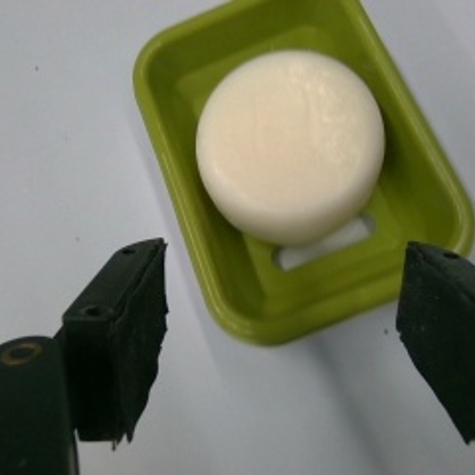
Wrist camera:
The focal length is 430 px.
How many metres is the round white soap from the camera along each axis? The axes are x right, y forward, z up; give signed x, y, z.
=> (0.016, 0.141, 0.030)
